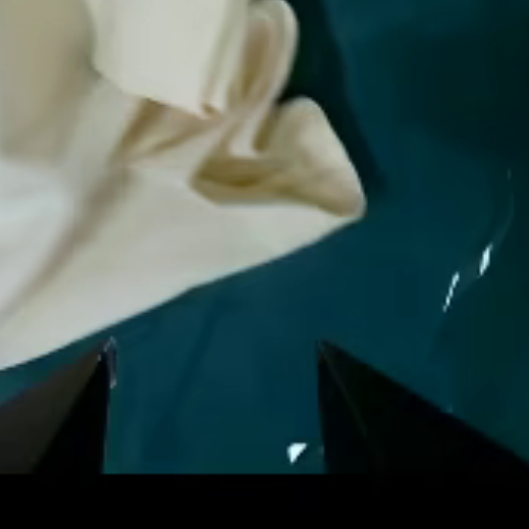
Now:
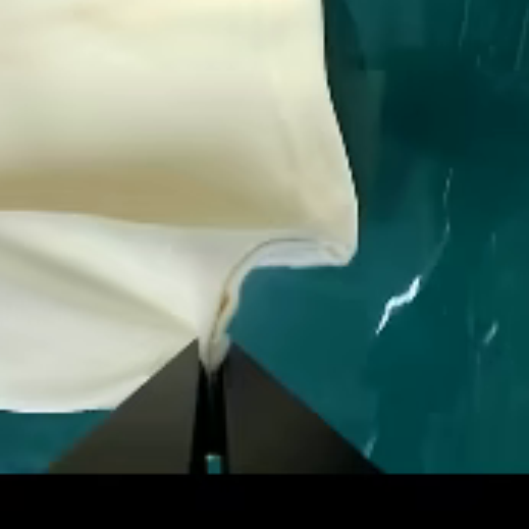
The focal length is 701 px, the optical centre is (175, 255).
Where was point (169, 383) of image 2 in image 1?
on the gripper
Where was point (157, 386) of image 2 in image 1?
on the gripper
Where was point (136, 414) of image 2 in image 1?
on the gripper
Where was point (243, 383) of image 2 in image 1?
on the gripper
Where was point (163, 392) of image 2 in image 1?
on the gripper
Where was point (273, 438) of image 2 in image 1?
on the gripper
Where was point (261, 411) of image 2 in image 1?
on the gripper
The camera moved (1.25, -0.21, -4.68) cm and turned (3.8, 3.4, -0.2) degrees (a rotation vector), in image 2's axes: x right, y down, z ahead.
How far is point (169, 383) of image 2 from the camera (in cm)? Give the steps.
Same point in image 1: it moves with the camera, so can't triangulate
Depth by eye ≈ 13.9 cm
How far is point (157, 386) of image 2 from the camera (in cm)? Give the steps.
Same point in image 1: it moves with the camera, so can't triangulate
Depth by eye ≈ 13.6 cm
